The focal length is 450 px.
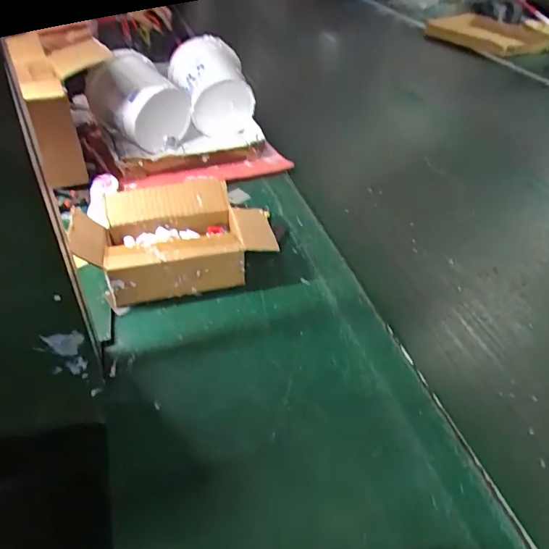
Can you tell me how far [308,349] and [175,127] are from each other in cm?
43.6

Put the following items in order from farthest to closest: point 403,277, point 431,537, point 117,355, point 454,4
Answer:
point 454,4 → point 403,277 → point 117,355 → point 431,537

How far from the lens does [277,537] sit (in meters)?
0.32

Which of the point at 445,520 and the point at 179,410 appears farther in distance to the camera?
the point at 179,410

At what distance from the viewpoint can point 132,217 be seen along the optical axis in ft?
1.67

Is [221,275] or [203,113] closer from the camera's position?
[221,275]

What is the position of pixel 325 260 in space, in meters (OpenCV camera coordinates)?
(0.064, -0.018, 0.557)

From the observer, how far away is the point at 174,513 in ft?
1.08

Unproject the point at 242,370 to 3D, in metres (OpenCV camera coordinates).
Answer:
(-0.031, 0.093, 0.434)

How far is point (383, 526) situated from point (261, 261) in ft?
1.06

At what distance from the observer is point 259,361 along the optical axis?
442mm

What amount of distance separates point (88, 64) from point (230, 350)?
53.3cm

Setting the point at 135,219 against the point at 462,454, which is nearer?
the point at 462,454

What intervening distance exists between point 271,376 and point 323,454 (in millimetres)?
93

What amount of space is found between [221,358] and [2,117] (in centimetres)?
28.3

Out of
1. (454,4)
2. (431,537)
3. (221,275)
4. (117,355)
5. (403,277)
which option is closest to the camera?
(431,537)

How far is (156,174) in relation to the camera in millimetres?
665

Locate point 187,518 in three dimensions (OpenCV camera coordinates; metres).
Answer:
(-0.064, 0.178, 0.326)

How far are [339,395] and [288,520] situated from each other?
11.7 centimetres

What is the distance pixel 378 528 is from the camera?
32.5 cm

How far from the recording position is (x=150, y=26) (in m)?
1.13

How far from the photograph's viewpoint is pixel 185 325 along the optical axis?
1.540 ft

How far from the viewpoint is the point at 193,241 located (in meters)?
0.50
